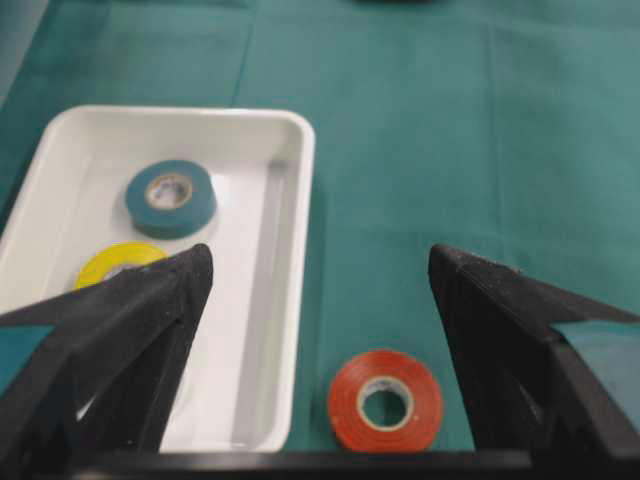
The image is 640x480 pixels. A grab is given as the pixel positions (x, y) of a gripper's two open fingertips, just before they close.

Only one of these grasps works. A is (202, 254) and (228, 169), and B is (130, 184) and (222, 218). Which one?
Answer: B

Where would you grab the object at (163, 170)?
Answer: [[118, 222], [225, 188]]

